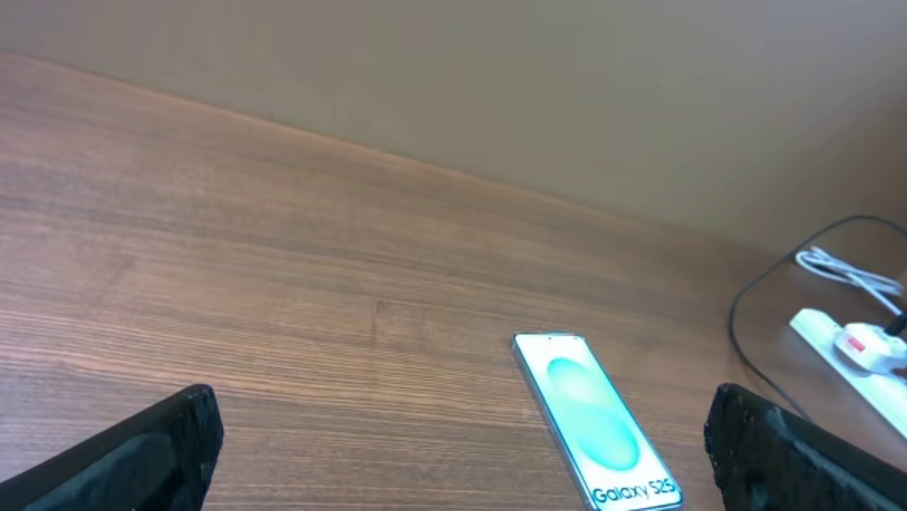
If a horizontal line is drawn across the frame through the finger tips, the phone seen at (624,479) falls below it.
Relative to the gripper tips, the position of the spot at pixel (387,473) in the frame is lower.
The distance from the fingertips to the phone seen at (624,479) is 262 millimeters.
